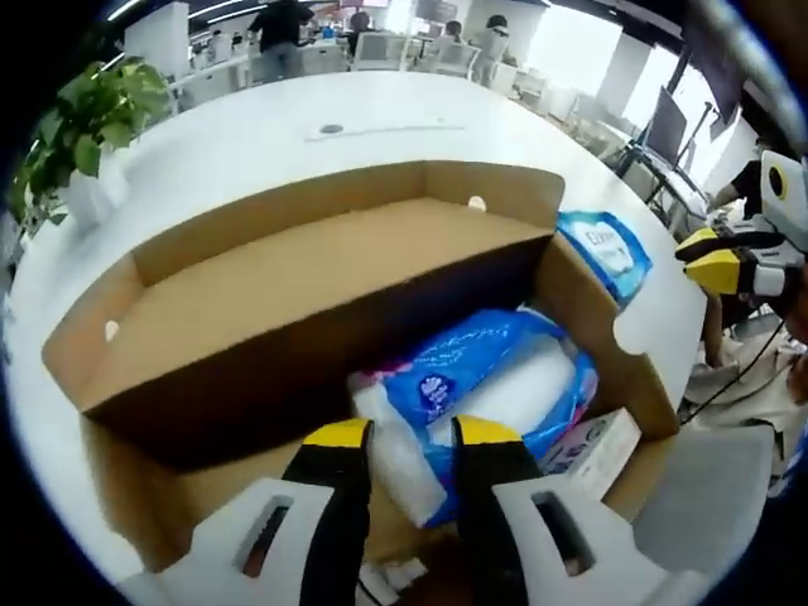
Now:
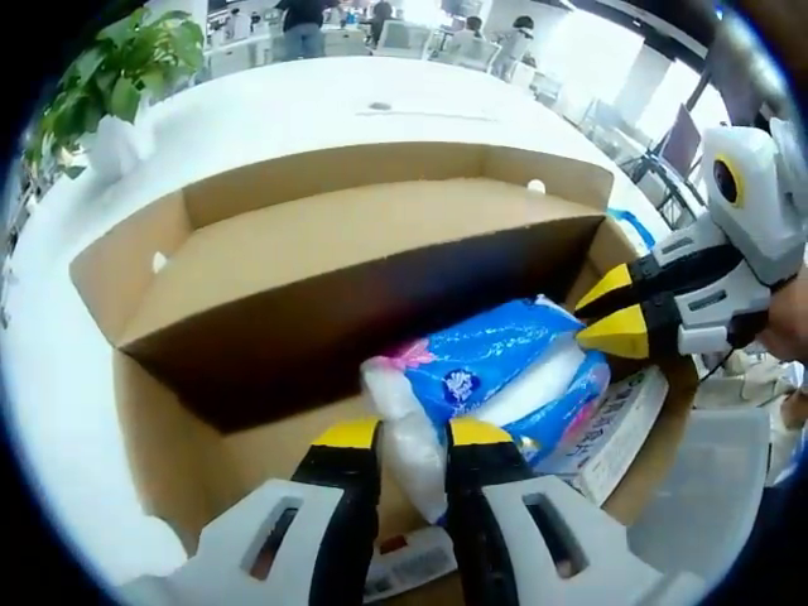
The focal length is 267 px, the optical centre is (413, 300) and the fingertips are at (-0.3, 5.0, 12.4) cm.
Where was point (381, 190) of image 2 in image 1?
[318, 227]
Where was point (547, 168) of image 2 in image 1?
[487, 181]
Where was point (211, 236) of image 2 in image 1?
[160, 296]
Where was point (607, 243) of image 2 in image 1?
[556, 261]
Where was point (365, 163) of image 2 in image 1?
[300, 201]
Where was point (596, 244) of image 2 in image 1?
[545, 262]
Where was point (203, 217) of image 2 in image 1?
[153, 275]
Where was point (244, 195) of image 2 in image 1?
[186, 250]
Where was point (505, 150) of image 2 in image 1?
[441, 165]
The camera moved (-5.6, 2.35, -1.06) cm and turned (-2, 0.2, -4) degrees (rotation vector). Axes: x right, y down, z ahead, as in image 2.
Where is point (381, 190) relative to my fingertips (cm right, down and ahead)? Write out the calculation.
Match in image 1: (318, 227)
Lens distortion: too large to triangulate
Depth ≈ 19.7 cm
Right of the camera ≈ -2.5 cm
Down from the camera ≈ -8.7 cm
Offset = (right, down, depth) - fingertips = (-2.5, -8.7, 19.7) - (-0.3, 5.0, 12.4) = (-2.2, -13.7, 7.3) cm
If I closed now, would that point be between the fingertips? no
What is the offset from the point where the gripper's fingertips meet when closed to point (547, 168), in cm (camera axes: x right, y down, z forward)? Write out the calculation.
Match in image 1: (487, 181)
Lens distortion: too large to triangulate
Depth ≈ 19.7 cm
Right of the camera ≈ 12.0 cm
Down from the camera ≈ -11.9 cm
Offset = (right, down, depth) - fingertips = (12.0, -11.9, 19.7) - (-0.3, 5.0, 12.4) = (12.3, -16.9, 7.3) cm
If I closed now, would that point be between the fingertips? no
